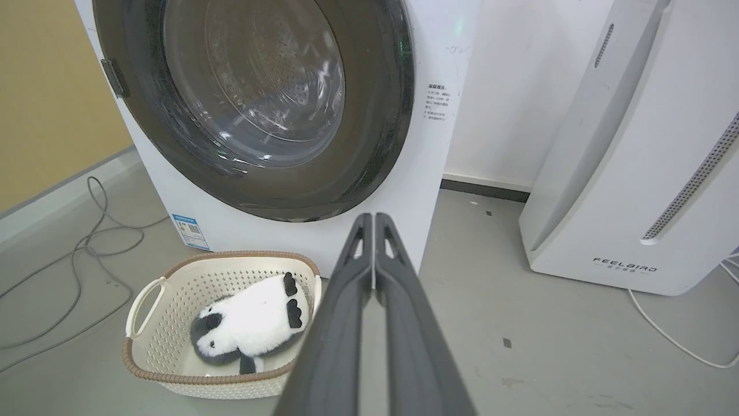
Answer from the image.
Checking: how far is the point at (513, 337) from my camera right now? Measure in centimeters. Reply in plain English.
In camera coordinates, the point at (513, 337) has a depth of 61.5 centimeters.
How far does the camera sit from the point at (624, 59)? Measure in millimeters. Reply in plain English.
The point at (624, 59) appears at a camera distance of 466 millimeters.
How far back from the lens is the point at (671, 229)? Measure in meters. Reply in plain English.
The range from the camera to the point at (671, 229) is 0.559 meters.
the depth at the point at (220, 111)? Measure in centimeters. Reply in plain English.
The distance from the camera to the point at (220, 111) is 51.8 centimeters.
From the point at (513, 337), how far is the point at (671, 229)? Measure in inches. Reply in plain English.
The point at (513, 337) and the point at (671, 229) sit about 15.6 inches from each other.
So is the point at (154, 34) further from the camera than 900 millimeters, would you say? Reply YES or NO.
NO
